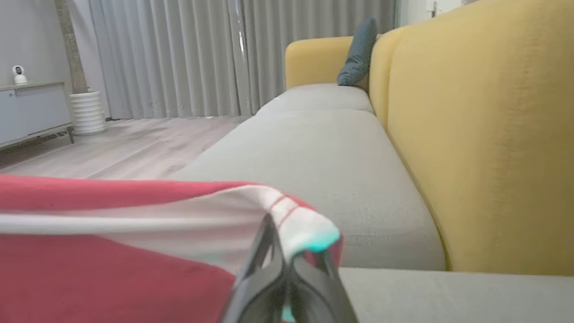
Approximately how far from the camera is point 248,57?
12.764ft

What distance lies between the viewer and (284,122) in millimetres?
1303

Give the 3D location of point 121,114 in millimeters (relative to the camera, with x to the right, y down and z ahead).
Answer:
(-1882, -532, 4219)

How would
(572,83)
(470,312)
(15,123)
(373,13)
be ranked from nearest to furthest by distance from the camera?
(470,312) → (572,83) → (15,123) → (373,13)

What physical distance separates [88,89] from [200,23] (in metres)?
1.28

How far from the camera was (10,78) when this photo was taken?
2810mm

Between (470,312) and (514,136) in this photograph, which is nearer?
(470,312)

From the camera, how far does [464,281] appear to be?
0.36 metres

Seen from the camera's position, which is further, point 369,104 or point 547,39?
point 369,104

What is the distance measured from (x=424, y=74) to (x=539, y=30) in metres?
0.41

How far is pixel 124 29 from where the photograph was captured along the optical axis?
395.1cm

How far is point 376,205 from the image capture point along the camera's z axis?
2.026ft

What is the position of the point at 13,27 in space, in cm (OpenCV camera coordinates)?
(-211.9, -103.6, 286.3)

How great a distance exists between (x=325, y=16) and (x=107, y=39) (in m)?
2.31

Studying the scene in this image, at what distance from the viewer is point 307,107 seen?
1.66m

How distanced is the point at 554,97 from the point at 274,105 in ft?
5.26

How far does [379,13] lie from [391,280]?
3657 mm

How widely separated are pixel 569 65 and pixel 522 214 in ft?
0.59

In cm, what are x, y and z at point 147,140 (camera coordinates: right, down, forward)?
(-113.5, -16.8, 301.1)

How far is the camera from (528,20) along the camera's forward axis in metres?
0.43

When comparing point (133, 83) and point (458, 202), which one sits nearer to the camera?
point (458, 202)

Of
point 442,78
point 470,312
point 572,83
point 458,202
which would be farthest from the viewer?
point 442,78

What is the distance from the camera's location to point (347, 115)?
1394 mm
